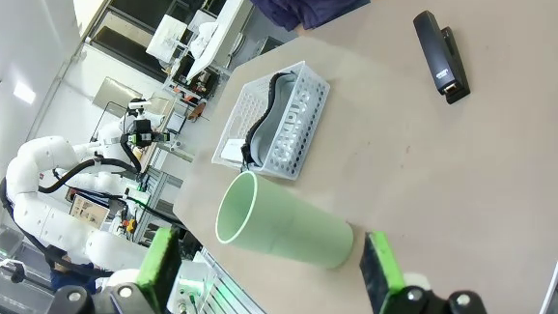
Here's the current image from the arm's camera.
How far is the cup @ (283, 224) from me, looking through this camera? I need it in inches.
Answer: about 14.5 inches
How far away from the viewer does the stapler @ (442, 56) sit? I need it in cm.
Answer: about 35.5 centimeters
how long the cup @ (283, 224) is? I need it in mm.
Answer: about 174 millimeters
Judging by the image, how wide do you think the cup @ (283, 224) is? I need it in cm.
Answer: about 7.4 centimeters
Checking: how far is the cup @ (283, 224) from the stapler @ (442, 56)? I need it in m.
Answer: about 0.264 meters
